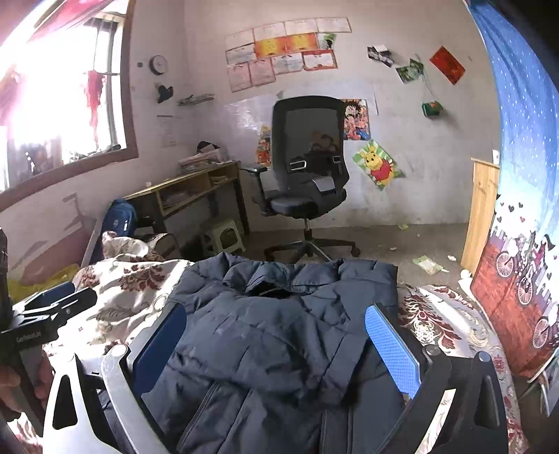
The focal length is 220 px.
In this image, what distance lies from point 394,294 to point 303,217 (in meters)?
0.80

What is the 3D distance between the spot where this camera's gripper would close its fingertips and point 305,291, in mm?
287

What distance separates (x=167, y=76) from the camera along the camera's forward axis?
47.47 inches

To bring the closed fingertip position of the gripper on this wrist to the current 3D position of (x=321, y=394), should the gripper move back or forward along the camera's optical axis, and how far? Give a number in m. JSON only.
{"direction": "forward", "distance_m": 0.087}

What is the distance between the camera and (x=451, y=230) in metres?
1.45

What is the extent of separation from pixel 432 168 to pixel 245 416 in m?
2.02

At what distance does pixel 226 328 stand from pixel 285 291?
15.2 centimetres

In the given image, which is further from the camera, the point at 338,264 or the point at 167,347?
the point at 338,264

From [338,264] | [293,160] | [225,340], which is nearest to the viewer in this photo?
[225,340]

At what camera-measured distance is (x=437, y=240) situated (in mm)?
1364

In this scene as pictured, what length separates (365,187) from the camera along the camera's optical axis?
1.65 metres

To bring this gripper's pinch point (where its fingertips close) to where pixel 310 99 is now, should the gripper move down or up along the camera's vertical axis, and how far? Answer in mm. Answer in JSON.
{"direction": "up", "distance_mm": 651}

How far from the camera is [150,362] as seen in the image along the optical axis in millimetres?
68

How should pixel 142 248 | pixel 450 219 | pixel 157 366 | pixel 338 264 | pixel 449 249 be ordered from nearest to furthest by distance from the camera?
pixel 157 366
pixel 338 264
pixel 142 248
pixel 449 249
pixel 450 219

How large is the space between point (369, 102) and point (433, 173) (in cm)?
80.9

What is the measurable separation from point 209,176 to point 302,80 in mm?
1085

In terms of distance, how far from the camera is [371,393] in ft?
0.70

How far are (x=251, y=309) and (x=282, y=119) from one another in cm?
76.9

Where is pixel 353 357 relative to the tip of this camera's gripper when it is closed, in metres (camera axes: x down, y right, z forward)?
(0.117, 0.102, 0.117)

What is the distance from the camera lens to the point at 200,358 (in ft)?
0.87

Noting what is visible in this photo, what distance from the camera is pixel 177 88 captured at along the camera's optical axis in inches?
53.20

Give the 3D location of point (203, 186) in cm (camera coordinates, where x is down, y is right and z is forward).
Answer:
(-36.4, -47.0, 130.5)

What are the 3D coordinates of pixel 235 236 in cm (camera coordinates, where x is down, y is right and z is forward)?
(-5.3, -32.8, 169.2)

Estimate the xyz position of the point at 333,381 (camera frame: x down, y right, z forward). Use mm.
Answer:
(178, 73, 228)

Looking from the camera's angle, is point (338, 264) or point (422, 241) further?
point (422, 241)

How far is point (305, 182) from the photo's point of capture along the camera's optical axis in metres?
0.97
